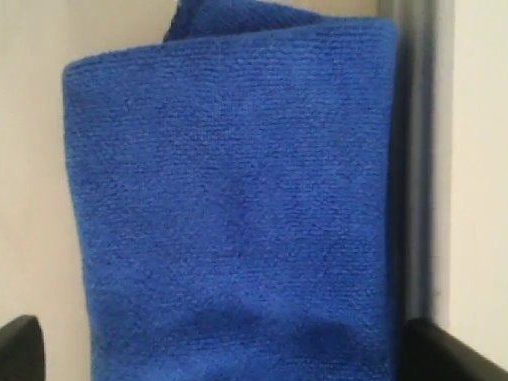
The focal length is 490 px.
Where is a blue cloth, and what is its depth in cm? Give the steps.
Position in the image: (226, 145)
Endpoints: (80, 240), (385, 239)
Apparent span = √((385 − 80)² + (240 − 239)²) = 305 px
Real span ≈ 7.8 cm
Depth = focal length × real span / apparent span = 490 × 7.8 / 305 = 12.5 cm
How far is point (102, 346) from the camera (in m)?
0.13
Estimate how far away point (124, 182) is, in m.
0.12
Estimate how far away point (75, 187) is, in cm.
12.5
